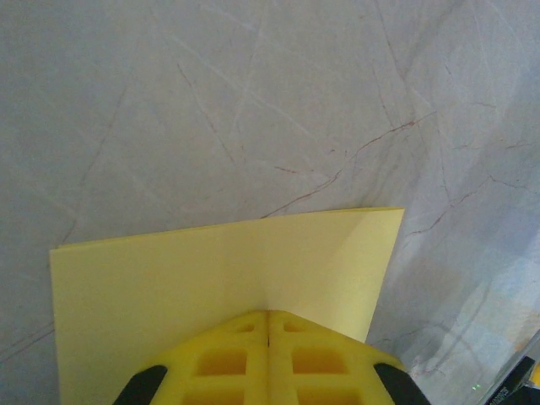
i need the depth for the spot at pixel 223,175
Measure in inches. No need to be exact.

3in

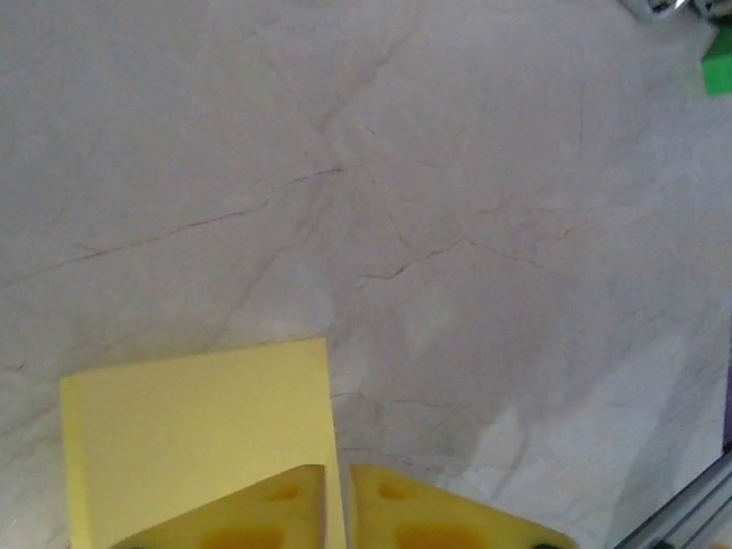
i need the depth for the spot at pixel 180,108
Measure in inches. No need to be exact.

7in

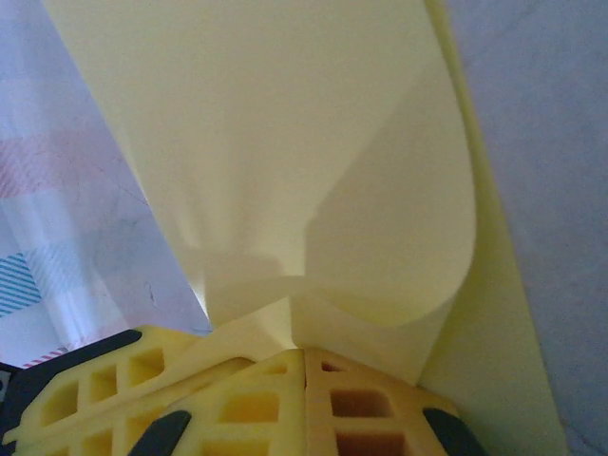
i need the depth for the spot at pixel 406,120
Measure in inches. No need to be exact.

2in

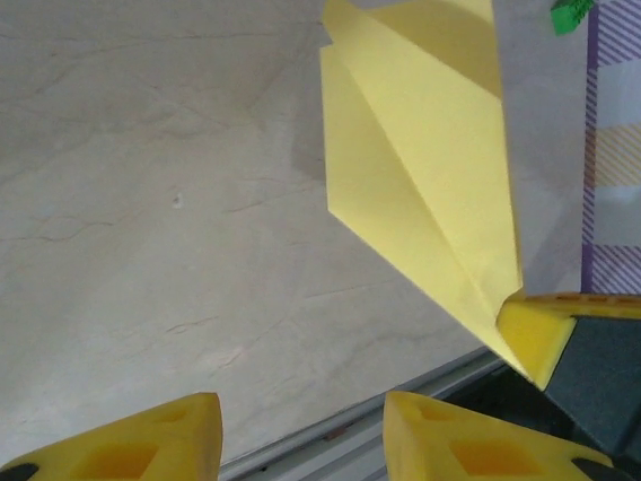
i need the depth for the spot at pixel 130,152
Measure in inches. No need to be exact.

9in

